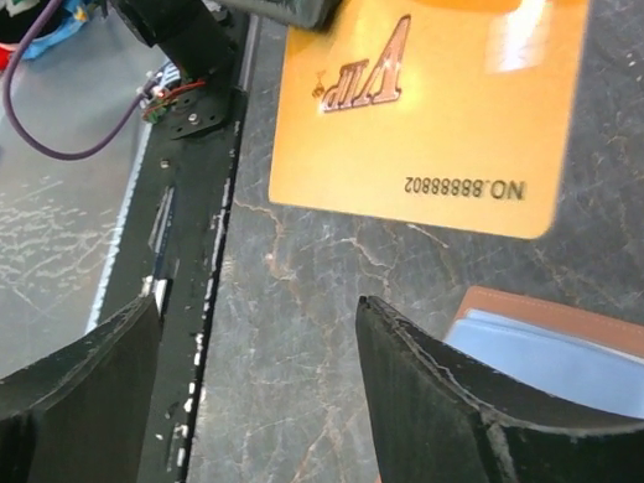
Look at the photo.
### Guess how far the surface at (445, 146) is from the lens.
9.0 cm

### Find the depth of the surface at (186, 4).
47.9 cm

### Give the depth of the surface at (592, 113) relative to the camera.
34.3 cm

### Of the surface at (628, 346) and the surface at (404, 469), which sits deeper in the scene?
the surface at (628, 346)

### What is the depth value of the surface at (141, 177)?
51.5 cm

